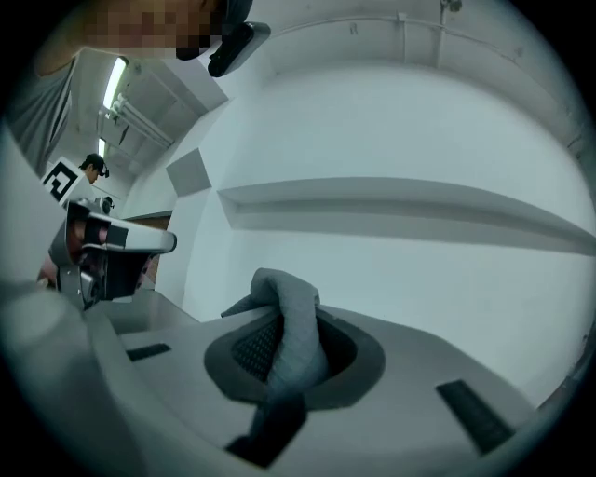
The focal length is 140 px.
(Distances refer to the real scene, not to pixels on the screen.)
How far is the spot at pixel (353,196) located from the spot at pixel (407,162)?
~223 mm.
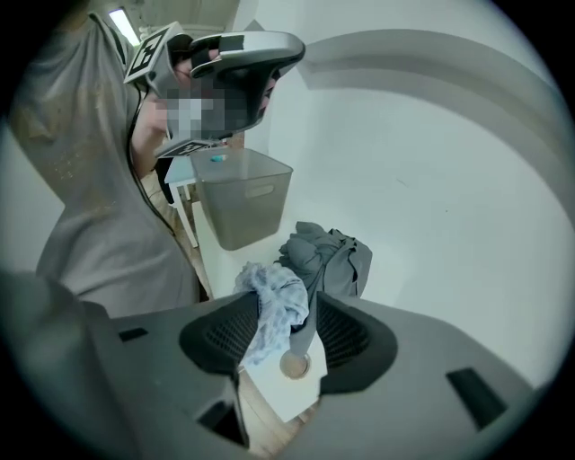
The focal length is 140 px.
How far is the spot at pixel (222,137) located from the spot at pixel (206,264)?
~335 mm.
